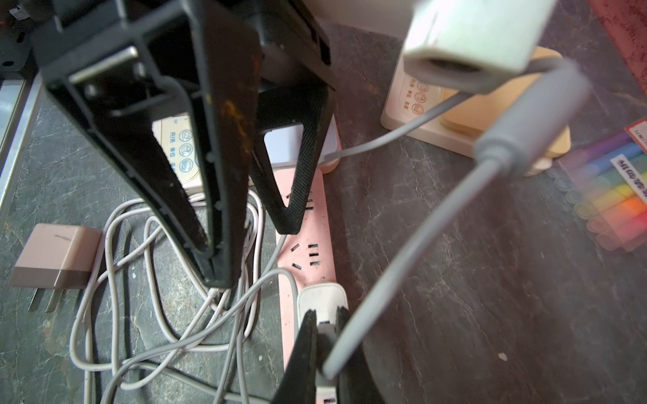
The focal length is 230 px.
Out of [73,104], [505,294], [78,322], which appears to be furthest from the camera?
[505,294]

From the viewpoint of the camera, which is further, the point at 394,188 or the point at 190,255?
the point at 394,188

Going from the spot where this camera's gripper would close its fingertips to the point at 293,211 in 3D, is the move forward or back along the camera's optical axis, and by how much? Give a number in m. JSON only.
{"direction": "forward", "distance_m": 0.037}

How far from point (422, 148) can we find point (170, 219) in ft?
0.785

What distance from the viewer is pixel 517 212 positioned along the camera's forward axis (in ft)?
0.752

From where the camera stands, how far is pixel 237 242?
0.076 m

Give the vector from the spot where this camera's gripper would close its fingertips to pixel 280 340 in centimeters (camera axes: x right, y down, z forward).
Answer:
(-3.2, 5.9, 9.1)

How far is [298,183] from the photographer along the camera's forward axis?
12.9cm

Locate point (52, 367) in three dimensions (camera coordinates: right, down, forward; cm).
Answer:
(-20.4, 12.1, 17.3)

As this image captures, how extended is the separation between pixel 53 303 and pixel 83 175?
10.7cm

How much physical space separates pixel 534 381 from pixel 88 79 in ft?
1.049

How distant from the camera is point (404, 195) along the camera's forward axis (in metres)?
0.229

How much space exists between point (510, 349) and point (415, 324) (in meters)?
0.082

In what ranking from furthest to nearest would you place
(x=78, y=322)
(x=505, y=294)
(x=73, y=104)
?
(x=505, y=294) > (x=78, y=322) > (x=73, y=104)

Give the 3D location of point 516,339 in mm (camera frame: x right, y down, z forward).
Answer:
(170, 114, 195)

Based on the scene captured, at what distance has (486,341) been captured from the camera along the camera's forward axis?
0.193m

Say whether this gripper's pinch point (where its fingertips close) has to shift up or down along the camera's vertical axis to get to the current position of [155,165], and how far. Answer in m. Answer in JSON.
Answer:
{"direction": "up", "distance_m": 0.061}

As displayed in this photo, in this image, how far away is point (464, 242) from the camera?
0.217 meters

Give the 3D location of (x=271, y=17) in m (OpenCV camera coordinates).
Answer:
(-0.016, -0.055, 0.074)

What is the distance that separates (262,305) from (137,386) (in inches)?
3.80

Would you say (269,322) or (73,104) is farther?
(269,322)

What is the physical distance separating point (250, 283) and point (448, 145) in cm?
23.4

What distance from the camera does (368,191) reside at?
0.749ft

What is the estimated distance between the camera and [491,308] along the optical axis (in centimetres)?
20.1

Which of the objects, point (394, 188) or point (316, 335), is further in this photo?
point (394, 188)

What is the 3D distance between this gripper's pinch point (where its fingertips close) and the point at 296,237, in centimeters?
9.3

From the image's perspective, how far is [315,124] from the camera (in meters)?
0.120
